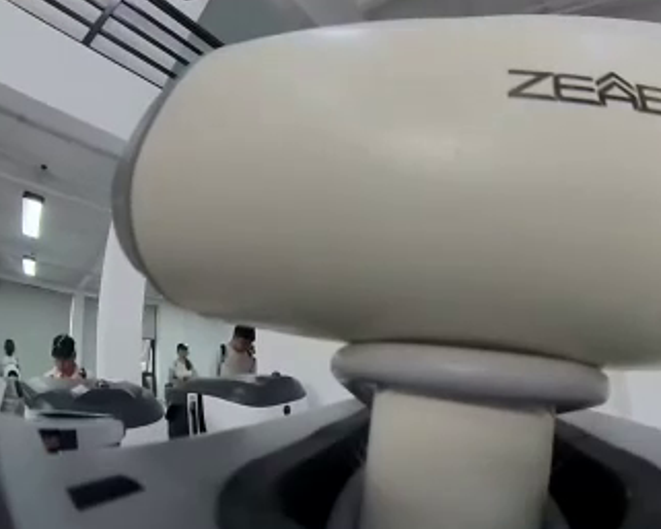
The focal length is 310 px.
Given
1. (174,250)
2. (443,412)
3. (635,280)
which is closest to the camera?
(635,280)

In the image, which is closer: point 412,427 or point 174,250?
point 412,427

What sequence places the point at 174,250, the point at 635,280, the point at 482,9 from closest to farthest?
the point at 635,280 → the point at 174,250 → the point at 482,9

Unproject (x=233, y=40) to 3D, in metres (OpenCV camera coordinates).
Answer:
(-1.564, -3.010, 3.989)

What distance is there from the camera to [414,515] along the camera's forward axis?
0.064 meters

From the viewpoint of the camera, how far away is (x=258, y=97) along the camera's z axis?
0.240 feet

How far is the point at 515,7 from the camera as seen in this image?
9.388 ft

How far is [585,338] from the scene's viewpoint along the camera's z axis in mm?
49

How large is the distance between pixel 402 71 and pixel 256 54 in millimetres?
43

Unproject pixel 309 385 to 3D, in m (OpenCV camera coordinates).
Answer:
(-0.146, 0.709, 1.860)

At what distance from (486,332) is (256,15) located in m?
4.869

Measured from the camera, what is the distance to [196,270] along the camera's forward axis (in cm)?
8.7

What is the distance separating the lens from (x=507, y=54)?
50 mm

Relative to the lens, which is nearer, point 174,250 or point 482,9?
point 174,250

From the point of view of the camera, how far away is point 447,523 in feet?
0.196

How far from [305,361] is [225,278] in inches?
75.22

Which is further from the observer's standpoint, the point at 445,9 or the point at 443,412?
the point at 445,9

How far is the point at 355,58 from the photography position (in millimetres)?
65

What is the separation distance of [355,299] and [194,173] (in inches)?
1.99

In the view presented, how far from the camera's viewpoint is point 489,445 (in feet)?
0.190

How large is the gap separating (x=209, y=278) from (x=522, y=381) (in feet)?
0.264

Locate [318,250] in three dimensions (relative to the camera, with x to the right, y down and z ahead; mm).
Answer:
(-3, -3, 67)
